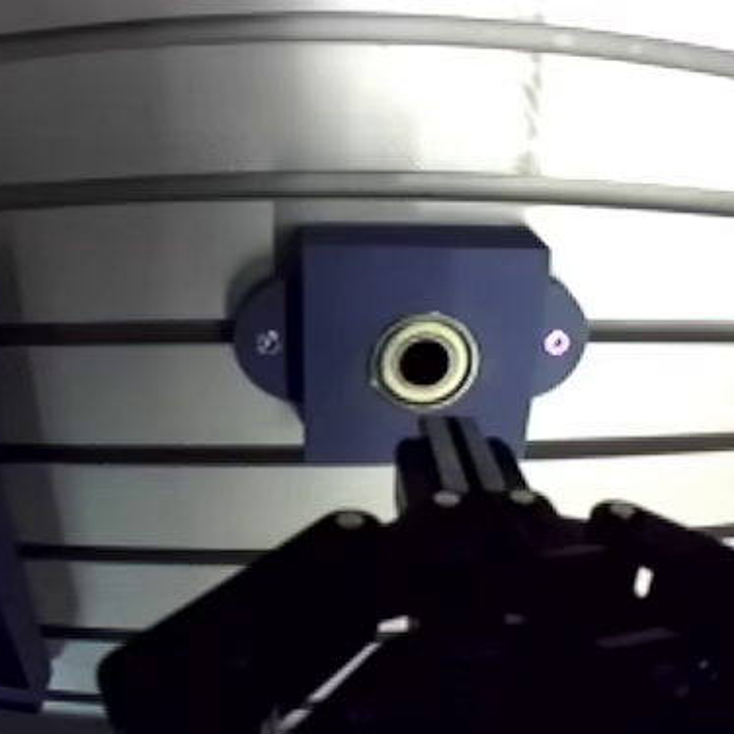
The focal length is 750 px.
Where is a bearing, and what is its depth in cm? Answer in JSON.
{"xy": [389, 366], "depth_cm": 22.9}
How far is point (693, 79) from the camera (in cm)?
21.1
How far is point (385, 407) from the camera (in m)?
0.238
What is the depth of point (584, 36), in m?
0.211
